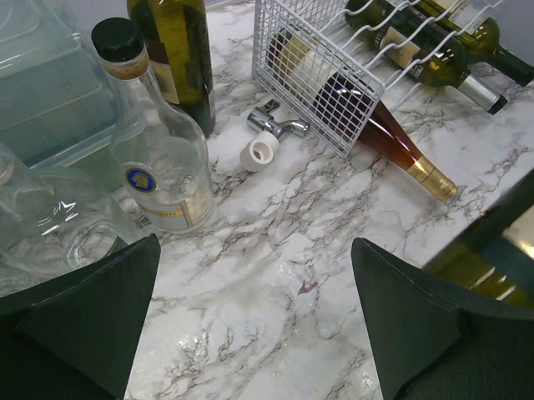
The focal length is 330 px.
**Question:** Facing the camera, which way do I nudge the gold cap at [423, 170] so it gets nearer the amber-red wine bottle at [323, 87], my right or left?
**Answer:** Right.

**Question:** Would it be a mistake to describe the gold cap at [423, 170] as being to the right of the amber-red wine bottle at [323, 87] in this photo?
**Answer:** No.

